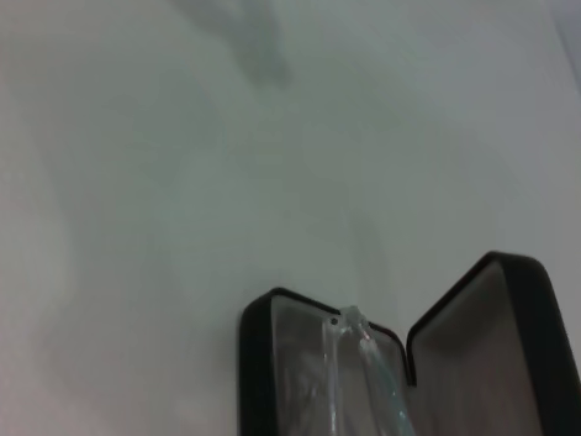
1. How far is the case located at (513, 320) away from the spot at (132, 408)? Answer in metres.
0.104 metres.
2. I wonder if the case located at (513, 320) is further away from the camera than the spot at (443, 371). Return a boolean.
False
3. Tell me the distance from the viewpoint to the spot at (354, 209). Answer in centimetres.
30.7 centimetres.
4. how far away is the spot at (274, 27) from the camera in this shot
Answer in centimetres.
32.4 centimetres.
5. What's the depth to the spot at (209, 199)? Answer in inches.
9.7 inches.
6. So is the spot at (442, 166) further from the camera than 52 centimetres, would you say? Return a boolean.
False
